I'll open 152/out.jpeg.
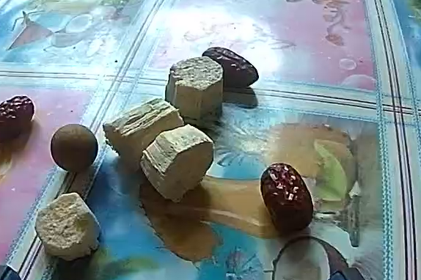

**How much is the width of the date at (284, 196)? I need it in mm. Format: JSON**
{"value_mm": 18}

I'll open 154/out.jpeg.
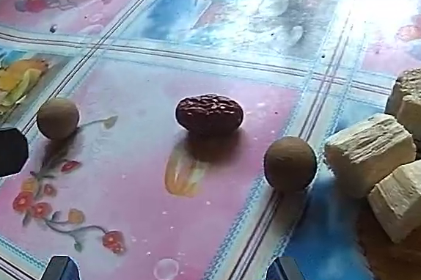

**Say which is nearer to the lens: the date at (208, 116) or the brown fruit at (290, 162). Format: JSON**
{"value": "brown fruit"}

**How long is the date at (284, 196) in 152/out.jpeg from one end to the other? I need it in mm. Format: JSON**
{"value_mm": 28}

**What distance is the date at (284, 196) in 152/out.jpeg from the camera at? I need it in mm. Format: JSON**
{"value_mm": 165}

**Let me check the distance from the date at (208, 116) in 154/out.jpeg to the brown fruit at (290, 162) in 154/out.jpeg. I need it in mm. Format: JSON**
{"value_mm": 47}

